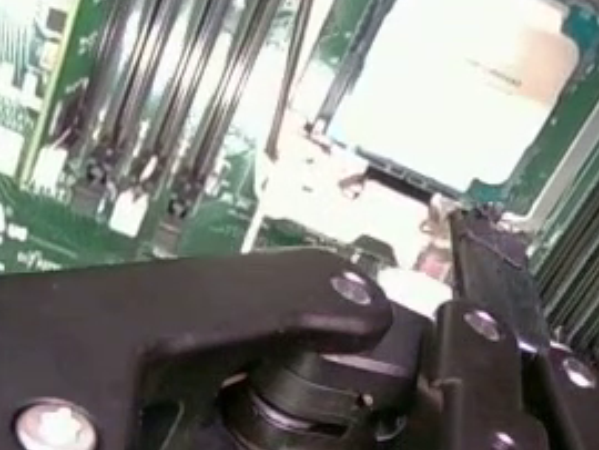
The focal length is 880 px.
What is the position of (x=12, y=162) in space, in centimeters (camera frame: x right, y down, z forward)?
(-7.1, -1.5, 23.1)

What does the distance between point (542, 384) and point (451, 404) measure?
0.029m

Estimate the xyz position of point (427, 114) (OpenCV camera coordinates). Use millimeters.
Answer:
(30, -25, 204)

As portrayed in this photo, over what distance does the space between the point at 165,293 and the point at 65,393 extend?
0.022m

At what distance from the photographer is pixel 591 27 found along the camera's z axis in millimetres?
194

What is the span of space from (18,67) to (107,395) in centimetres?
15.8

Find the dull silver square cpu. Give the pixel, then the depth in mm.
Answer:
[440, 74], 199 mm

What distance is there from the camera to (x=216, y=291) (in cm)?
10.1

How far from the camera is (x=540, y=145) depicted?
0.212m

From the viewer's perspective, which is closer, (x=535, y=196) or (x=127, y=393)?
(x=127, y=393)

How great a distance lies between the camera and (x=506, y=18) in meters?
0.193

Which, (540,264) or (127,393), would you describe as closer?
(127,393)

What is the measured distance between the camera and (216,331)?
0.309ft

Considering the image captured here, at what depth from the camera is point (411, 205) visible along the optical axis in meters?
0.217

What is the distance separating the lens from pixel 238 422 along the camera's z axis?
0.361 ft

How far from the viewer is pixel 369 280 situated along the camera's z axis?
11.9 cm

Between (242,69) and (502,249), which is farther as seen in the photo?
(242,69)

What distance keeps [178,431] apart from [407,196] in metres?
0.126
